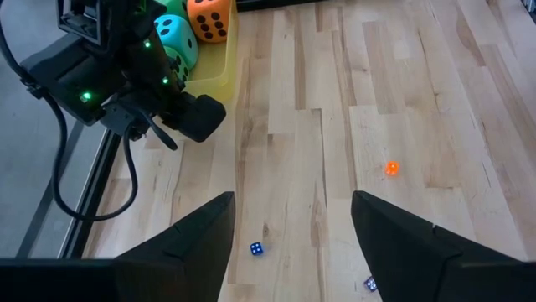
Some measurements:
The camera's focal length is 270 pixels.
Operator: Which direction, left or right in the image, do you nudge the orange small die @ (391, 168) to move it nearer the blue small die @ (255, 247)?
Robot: left
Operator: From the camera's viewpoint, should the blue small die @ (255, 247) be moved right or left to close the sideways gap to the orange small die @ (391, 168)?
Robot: right
